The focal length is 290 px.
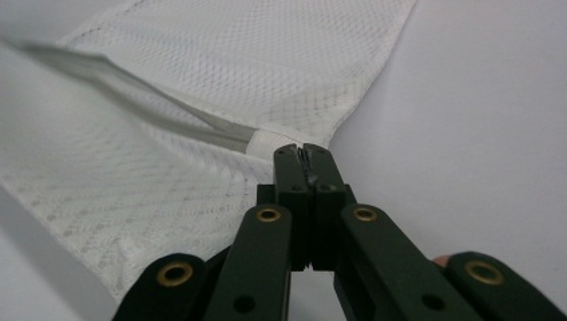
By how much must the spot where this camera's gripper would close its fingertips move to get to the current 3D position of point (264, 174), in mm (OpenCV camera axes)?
(-20, 2, 54)

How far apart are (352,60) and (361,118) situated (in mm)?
67

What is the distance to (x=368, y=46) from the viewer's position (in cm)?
25.5

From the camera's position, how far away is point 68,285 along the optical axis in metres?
0.144

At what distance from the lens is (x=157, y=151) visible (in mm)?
193

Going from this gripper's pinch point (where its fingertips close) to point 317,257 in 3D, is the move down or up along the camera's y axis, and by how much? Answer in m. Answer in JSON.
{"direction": "down", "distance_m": 0.020}

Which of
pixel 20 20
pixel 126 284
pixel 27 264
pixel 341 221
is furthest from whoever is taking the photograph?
pixel 20 20

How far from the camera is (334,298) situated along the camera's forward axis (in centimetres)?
13.2

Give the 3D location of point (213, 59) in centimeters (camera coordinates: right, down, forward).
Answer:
(-6.1, -8.8, 25.2)

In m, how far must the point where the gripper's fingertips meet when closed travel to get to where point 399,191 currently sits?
0.078

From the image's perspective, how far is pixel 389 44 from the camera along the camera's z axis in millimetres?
254

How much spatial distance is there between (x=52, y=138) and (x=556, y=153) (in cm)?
33.1

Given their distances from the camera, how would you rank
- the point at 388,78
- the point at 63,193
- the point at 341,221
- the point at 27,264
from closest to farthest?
the point at 341,221 < the point at 27,264 < the point at 63,193 < the point at 388,78

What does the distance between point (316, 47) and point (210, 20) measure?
0.121 metres

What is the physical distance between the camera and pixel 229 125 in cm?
19.4

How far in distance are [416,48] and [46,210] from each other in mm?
294

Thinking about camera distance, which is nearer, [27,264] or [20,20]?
[27,264]

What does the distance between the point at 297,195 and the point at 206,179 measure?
107 millimetres

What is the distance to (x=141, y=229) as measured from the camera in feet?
0.508

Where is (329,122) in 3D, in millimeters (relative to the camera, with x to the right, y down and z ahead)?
(31, -25, 196)

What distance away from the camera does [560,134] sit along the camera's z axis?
182mm

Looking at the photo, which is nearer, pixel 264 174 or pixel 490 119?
pixel 264 174

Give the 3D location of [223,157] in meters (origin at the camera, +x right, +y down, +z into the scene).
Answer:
(-0.036, -0.002, 0.176)

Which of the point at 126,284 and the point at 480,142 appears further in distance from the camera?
the point at 480,142

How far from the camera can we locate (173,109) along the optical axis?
0.212 meters

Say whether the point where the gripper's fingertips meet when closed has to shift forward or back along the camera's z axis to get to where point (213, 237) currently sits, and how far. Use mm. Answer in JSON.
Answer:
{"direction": "forward", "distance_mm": 35}

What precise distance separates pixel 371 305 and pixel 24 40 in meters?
0.402
